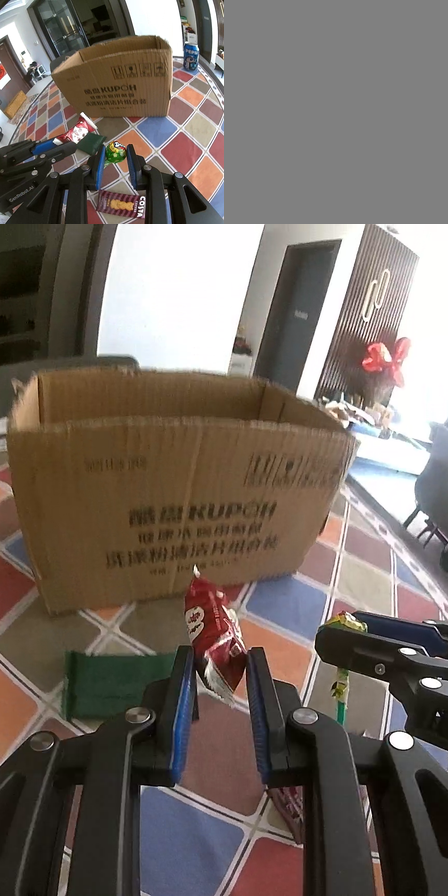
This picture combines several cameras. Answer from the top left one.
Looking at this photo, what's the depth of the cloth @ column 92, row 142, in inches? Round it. 9 in
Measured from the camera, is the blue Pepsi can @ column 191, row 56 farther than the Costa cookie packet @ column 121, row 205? yes
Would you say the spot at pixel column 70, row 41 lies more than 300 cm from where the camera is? no
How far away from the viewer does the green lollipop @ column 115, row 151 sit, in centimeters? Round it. 10 cm
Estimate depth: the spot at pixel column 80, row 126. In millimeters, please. 148 mm
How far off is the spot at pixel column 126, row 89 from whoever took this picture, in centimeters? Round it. 18 cm
